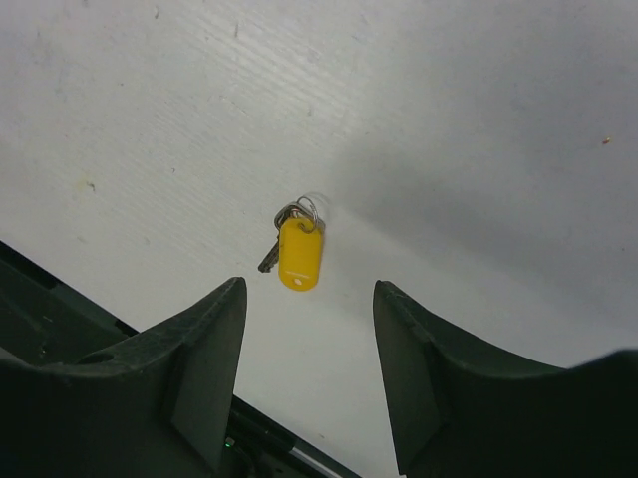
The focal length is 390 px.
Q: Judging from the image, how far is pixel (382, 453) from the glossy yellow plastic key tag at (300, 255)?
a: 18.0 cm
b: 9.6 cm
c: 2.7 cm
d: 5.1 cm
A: a
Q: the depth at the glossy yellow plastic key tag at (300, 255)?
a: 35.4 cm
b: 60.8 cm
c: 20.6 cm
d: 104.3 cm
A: c
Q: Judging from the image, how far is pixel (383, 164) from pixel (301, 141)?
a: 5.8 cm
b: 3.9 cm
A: b
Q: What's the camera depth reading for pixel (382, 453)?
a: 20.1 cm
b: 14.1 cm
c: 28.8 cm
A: c
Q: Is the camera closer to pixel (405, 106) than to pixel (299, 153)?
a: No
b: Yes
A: b
